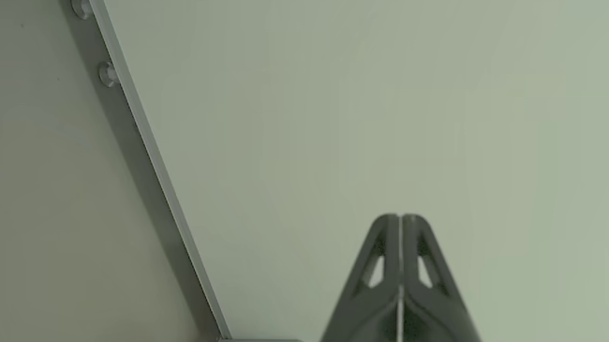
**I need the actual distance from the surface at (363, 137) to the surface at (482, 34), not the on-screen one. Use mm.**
211 mm

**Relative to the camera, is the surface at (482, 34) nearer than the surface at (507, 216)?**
Yes

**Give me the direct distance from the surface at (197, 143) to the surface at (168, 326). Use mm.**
378 mm

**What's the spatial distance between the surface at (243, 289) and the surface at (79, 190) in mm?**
321 mm

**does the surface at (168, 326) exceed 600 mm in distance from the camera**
Yes

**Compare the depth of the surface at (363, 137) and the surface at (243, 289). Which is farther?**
The surface at (243, 289)

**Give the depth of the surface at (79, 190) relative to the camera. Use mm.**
711 mm

